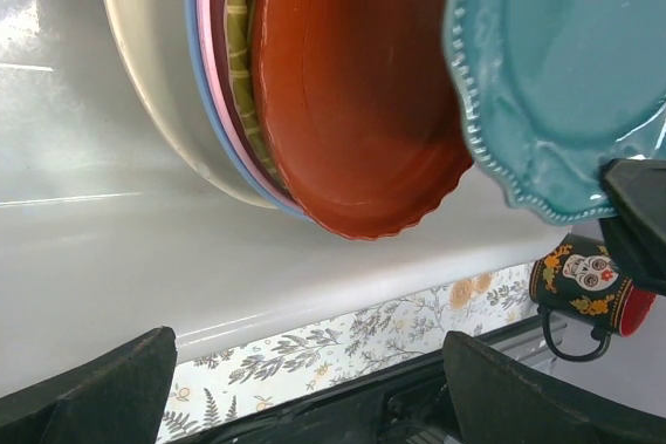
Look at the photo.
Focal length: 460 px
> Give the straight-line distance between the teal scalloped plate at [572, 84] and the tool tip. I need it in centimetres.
Roughly 15.8 centimetres
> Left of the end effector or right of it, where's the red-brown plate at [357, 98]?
Right
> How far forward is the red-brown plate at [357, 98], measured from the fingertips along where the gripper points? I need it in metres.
Roughly 0.124 metres
